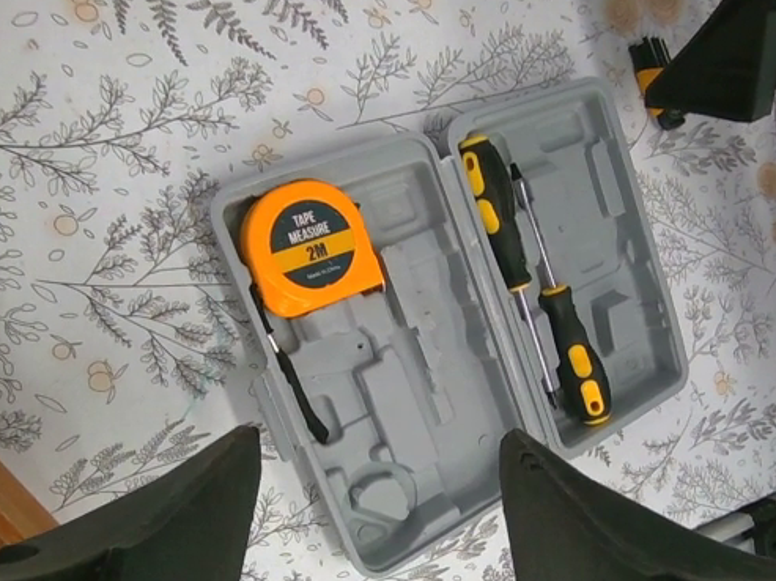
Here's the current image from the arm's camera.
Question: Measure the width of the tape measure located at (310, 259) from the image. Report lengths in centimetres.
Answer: 5.9 centimeters

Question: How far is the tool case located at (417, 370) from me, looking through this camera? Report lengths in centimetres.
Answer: 32.4 centimeters

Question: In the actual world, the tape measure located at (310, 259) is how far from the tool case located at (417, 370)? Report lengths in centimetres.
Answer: 8.4 centimeters

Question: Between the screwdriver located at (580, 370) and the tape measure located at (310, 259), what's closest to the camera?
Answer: the tape measure

